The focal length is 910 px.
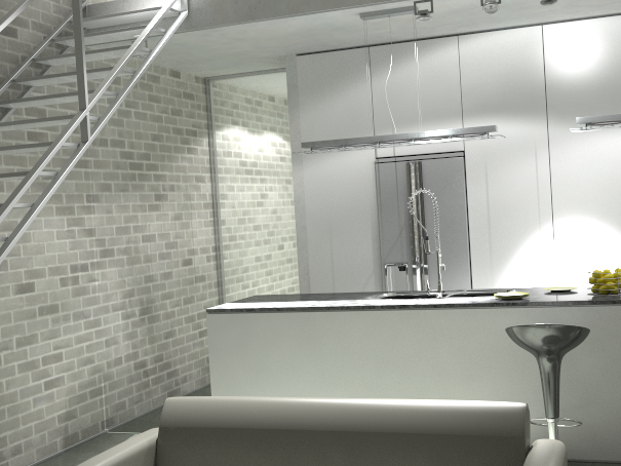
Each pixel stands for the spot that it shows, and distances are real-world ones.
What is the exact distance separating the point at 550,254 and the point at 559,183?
0.57 m

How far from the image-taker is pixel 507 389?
5.64m

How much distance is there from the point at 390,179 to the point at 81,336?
285 cm

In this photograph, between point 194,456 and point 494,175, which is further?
point 494,175

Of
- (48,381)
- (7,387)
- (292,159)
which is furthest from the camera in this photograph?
(292,159)

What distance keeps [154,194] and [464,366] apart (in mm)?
3418

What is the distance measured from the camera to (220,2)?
260 inches

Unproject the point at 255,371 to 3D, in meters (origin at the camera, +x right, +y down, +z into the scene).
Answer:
(-0.38, 0.94, 6.19)

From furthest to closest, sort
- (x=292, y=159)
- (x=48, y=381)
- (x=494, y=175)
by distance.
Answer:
(x=292, y=159), (x=494, y=175), (x=48, y=381)

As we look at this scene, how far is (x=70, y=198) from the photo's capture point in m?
6.72

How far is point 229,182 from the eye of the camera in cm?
898

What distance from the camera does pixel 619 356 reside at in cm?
542

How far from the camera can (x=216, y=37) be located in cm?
704

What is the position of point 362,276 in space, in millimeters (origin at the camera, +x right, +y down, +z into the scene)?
(452, 378, 7896)

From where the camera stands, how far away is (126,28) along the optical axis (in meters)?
6.29

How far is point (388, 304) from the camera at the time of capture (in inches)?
232

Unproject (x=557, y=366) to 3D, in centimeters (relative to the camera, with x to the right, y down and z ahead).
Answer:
(137, 74, 509)

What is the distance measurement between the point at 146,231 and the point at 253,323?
199cm

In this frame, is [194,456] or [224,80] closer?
[194,456]

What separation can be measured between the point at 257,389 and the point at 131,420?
165 cm

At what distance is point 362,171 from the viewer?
25.8 feet

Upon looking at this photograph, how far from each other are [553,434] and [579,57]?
11.0 feet

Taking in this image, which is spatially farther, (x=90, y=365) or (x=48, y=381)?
(x=90, y=365)
